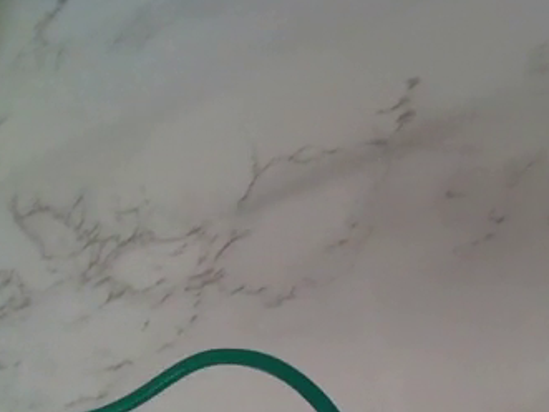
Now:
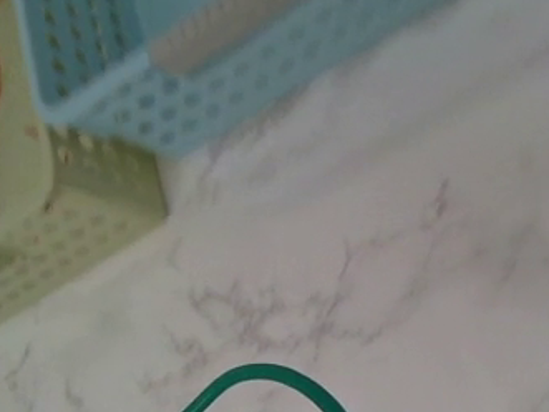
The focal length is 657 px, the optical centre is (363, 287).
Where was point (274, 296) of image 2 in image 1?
[139, 220]
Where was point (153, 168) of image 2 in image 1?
out of view
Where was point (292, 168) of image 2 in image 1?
[182, 30]
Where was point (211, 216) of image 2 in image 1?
[52, 89]
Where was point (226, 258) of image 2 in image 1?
[70, 154]
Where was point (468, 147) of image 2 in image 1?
[455, 30]
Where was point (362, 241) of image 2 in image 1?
[279, 154]
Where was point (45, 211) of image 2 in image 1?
out of view
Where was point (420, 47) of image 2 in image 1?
out of view
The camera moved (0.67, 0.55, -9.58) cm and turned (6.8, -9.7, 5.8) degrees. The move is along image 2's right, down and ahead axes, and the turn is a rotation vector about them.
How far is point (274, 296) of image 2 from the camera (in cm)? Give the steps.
Match in image 1: (139, 220)
Lens distortion: small
Without the rotation = (139, 220) rotated by (-6.8, 9.7, -5.8) degrees = (256, 316)
Disparity in y = 316 - 296 = 20 px
Pixels from centre = 316 - 287 = 29 px
Depth = (focal length * move down - pixels from centre * move ahead) / disparity = (657 * 0.55 - 29 * (-9.58)) / 20 = (361.35 - (-277.82)) / 20 = 639.17 / 20 = 32.0 cm
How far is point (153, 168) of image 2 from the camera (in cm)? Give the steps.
Match in image 1: out of view, so can't triangulate
Estimated depth ≈ 35.8 cm
